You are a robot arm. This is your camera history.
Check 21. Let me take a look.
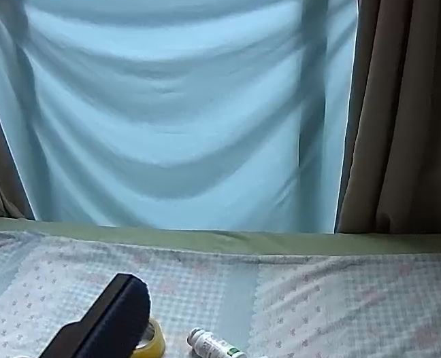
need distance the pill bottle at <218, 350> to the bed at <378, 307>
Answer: Somewhere around 32.7 cm.
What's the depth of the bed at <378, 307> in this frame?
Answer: Roughly 75.9 cm from the viewpoint.
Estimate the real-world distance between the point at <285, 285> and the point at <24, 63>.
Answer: Close to 105.5 cm.
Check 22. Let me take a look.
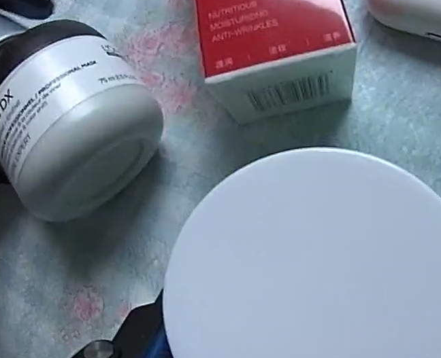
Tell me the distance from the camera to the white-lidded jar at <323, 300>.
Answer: 8.1 cm, roughly.
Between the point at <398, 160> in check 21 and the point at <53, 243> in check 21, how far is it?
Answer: My estimate is 90.5 cm.
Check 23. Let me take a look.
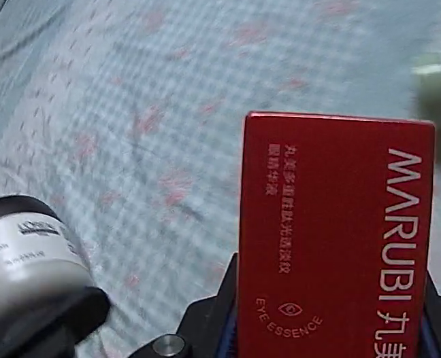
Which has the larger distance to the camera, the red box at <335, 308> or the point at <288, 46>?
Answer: The point at <288, 46> is the farther one.
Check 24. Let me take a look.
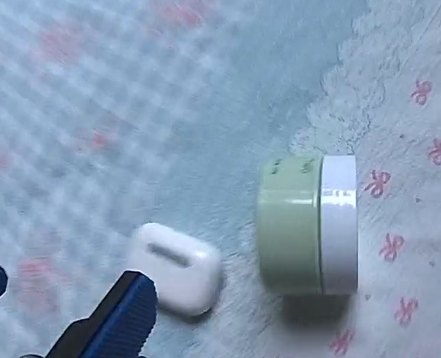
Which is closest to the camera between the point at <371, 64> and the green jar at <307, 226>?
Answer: The green jar at <307, 226>.
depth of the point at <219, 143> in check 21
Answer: Around 117.9 cm.
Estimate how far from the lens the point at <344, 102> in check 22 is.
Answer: Roughly 13.7 cm.
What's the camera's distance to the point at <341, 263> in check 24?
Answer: It's 16.3 cm away.
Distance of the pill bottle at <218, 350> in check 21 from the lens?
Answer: I'd estimate 69.0 cm.
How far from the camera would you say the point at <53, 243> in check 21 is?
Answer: Roughly 105.8 cm.
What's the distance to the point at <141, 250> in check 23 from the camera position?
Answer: The point at <141, 250> in check 23 sits about 45.9 cm away.
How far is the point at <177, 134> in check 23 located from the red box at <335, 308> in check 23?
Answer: Just about 41.0 cm.
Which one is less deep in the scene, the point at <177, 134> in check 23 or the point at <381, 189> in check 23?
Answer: Closer: the point at <381, 189> in check 23
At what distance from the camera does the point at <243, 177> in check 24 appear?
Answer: Depth: 24.5 cm.
